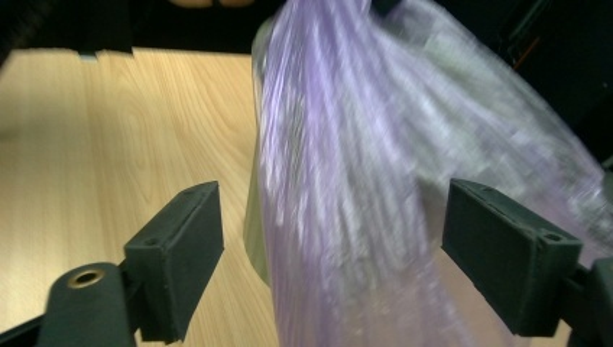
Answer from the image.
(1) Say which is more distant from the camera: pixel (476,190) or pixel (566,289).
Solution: Pixel (476,190)
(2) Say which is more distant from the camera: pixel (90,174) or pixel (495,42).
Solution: Pixel (495,42)
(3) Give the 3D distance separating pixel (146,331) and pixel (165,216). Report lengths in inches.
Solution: ~1.0in
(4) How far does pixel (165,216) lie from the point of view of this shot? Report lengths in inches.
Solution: ~3.0in
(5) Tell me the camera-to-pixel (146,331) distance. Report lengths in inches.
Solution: ~2.7in
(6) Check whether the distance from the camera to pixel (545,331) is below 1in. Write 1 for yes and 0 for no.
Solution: 0
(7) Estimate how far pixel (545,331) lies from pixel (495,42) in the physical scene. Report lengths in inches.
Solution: ~79.9in
